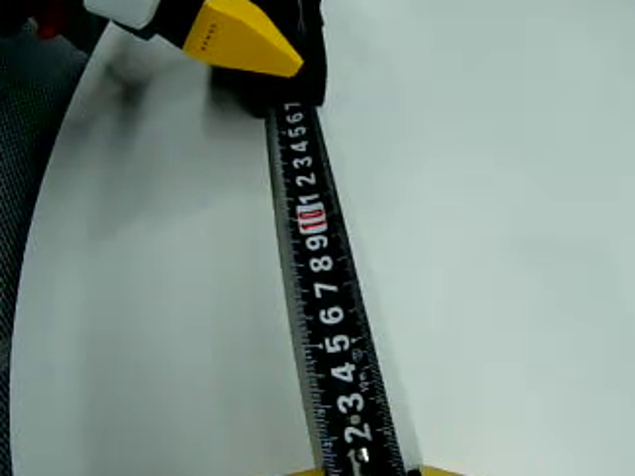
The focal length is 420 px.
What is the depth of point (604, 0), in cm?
25.2
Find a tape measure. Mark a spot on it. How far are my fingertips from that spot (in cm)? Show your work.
Where the fingertips would meet: pixel (382, 452), depth ≈ 12.5 cm
Tape measure: pixel (340, 373), depth ≈ 11.8 cm
Ahead = object depth - fingertip depth = 11.8 - 12.5 = -0.7 cm
Right of the fingertips ≈ -1.3 cm
Down from the fingertips ≈ -3.0 cm
Total distance = √(ahead² + right² + down²) = √((-0.7)² + (-1.3)² + (-3.0)²) = 3.3 cm
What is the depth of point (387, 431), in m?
0.11
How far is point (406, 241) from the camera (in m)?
0.16
